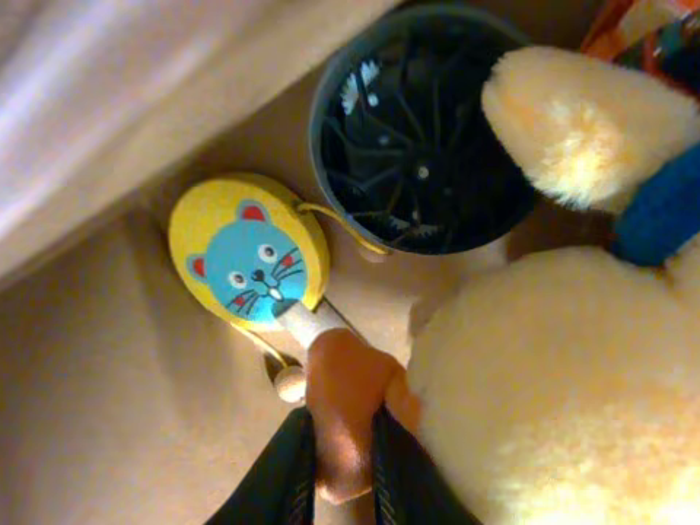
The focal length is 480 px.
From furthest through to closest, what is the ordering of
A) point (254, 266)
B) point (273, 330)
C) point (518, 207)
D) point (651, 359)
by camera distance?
point (273, 330) > point (254, 266) > point (518, 207) > point (651, 359)

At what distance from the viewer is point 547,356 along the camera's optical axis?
72 millimetres

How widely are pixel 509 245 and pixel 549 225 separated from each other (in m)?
0.011

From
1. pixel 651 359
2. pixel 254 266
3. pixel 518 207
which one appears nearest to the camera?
pixel 651 359

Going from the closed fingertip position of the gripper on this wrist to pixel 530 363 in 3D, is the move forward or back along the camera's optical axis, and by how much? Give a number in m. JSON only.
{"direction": "back", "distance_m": 0.023}

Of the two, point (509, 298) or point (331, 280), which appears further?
point (331, 280)

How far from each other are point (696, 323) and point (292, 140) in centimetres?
9.9

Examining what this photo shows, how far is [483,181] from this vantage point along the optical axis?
0.331ft

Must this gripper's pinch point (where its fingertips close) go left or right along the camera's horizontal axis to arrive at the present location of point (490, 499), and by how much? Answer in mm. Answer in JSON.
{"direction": "right", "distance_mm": 22}

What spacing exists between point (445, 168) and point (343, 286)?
0.188 feet

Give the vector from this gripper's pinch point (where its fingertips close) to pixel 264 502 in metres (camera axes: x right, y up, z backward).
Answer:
(-0.010, 0.004, 0.037)

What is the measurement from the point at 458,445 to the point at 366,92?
0.070 meters

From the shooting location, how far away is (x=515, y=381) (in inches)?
2.84

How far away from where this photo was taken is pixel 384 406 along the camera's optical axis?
89 mm

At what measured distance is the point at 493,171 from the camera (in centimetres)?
9.9

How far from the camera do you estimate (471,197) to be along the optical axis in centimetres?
10.3

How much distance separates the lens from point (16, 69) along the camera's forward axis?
140 millimetres

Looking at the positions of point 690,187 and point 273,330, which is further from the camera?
point 273,330

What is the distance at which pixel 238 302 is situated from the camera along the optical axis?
0.150 meters

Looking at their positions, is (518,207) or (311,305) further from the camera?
(311,305)

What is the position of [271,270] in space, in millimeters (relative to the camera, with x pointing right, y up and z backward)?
(-23, -2, -140)

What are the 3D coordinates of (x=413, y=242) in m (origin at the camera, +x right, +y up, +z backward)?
(0.015, 0.005, -0.112)

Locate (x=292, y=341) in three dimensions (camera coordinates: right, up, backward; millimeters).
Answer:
(-20, -27, -163)

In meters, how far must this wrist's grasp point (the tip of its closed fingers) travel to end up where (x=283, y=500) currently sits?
0.037

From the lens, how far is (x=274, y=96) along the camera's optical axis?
123mm

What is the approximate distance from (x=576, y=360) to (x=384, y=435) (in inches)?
1.27

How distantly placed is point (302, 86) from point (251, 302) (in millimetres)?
66
